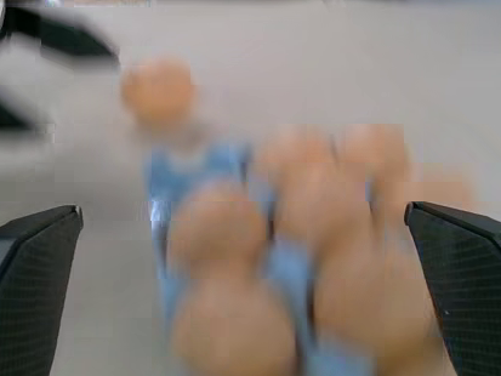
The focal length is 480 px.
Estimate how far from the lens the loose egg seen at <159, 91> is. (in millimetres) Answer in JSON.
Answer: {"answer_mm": 317}
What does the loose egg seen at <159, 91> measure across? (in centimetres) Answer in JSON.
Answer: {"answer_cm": 5.0}
